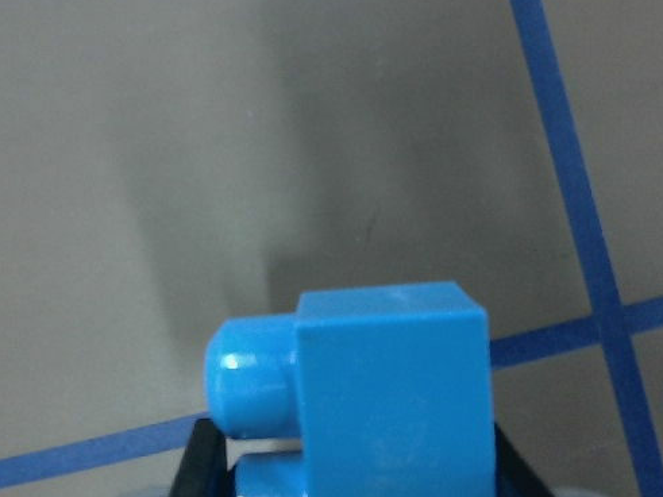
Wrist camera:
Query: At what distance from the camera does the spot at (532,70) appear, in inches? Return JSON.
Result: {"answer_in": 8.3}
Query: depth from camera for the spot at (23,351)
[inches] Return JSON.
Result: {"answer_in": 8.5}
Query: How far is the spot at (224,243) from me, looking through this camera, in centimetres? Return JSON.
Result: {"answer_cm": 21.5}
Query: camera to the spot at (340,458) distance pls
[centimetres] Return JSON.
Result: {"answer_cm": 12.4}
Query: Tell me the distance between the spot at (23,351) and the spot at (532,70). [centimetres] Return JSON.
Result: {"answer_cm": 20.0}
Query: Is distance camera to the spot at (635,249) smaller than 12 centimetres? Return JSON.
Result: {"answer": false}
